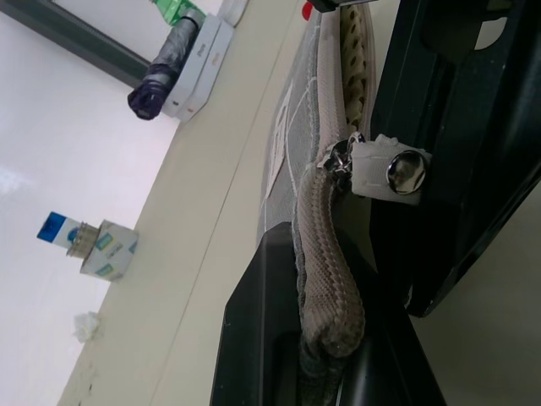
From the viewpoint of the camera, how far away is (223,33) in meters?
0.578

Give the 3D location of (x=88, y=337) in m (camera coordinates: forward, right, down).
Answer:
(0.523, -0.284, 0.208)

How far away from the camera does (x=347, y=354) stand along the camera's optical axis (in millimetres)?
55

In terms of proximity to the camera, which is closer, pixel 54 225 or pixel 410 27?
pixel 410 27

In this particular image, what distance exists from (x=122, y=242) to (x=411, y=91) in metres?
0.531

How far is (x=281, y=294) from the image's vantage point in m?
0.061

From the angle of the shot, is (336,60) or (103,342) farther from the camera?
(103,342)

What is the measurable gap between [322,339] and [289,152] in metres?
0.067

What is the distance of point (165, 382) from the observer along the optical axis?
24.8cm

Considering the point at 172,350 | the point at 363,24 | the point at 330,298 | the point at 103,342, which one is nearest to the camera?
the point at 330,298

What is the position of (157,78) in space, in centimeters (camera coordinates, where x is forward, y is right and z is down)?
(53.6, -17.9, -20.3)

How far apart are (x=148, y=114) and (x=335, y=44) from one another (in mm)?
494

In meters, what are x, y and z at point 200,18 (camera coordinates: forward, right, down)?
(0.606, -0.125, -0.340)

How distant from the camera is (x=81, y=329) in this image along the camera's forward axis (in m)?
0.518

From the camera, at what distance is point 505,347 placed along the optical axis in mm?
80

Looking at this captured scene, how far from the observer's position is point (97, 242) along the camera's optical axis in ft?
1.663

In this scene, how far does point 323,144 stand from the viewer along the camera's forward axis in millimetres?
76

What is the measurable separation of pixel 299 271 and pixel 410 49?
4.9 centimetres

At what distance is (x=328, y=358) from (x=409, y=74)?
0.056m

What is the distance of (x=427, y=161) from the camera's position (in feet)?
0.199

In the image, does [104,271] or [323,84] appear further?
[104,271]

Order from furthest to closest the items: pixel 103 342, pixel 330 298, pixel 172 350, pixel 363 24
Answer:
pixel 103 342
pixel 172 350
pixel 363 24
pixel 330 298
